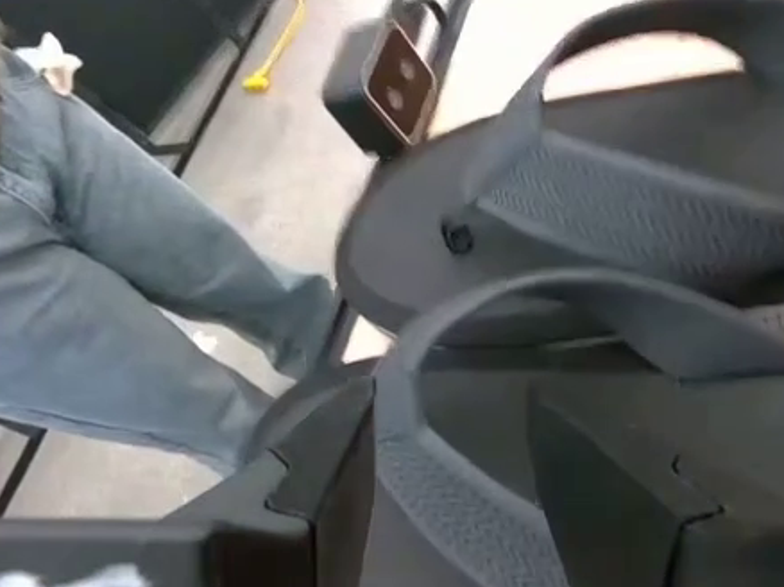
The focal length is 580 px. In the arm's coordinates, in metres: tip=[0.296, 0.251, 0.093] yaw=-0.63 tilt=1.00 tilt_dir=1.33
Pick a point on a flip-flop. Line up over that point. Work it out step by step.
Flip-flop: pixel (707, 199)
Where the gripper would land: (567, 483)
Gap right in the image ≈ 0.055 m
Gap up in the image ≈ 0.057 m
Image right, in the arm's axes = (cos(yaw), sin(yaw)) = (cos(-0.63), sin(-0.63)) = (0.808, -0.589)
Image up, in the arm's axes = (-sin(yaw), cos(yaw)) = (0.589, 0.808)
Move = gap right × image right + gap up × image up = 0.055 × (0.808, -0.589) + 0.057 × (0.589, 0.808) = (0.078, 0.014) m
Target = tip + move = (0.296, 0.251) + (0.078, 0.014) = (0.374, 0.265) m
Distance to move = √(0.078² + 0.014²) = 0.079 m
Lined up to begin with (within 0.02 m)? 0.079 ≥ 0.02, so no
